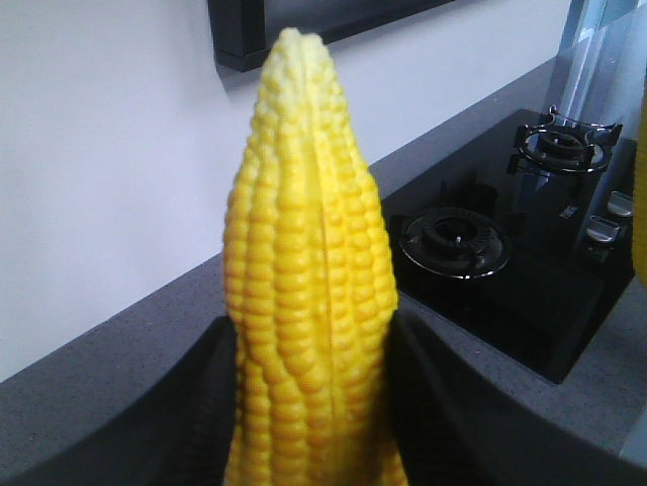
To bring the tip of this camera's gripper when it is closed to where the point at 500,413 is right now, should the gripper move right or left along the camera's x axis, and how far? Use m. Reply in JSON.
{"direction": "right", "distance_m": 0.028}

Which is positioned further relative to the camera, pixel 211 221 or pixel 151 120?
pixel 211 221

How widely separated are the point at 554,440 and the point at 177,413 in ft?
0.177

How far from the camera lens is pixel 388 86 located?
89.2 centimetres

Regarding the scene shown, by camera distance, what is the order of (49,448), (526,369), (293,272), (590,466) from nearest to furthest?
(590,466)
(293,272)
(49,448)
(526,369)

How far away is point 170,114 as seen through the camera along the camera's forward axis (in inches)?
23.46

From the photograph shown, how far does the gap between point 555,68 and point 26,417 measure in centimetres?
138.4

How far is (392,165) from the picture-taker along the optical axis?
0.926 m

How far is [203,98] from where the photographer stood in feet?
2.036

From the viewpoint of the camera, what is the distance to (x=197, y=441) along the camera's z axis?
0.247 ft

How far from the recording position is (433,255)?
710 millimetres

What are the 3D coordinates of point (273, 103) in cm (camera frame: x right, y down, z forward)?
(-0.8, -2.4, 10.3)

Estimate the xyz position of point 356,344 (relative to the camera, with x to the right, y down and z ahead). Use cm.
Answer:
(0.9, 2.6, 10.5)

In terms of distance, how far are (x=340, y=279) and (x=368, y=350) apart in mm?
18

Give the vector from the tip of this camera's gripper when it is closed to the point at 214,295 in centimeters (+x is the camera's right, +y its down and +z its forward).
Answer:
(-12.9, 6.8, 54.6)

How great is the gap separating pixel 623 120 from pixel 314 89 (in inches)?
46.69

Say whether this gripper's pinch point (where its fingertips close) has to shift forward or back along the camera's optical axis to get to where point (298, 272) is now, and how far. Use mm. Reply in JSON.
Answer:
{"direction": "back", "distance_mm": 20}

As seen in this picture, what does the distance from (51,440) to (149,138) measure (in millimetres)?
339

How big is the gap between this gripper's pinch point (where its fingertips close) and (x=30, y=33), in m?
0.480

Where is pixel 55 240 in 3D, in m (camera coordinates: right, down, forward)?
(-0.281, 0.020, 0.550)

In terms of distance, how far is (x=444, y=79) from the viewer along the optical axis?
1023 mm

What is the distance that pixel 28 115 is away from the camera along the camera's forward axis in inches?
19.22

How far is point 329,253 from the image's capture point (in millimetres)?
101

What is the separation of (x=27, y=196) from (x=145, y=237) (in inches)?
5.93

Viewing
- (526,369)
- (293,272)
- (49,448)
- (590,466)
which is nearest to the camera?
(590,466)

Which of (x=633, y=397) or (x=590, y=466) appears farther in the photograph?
(x=633, y=397)

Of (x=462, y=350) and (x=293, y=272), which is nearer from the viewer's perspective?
(x=293, y=272)
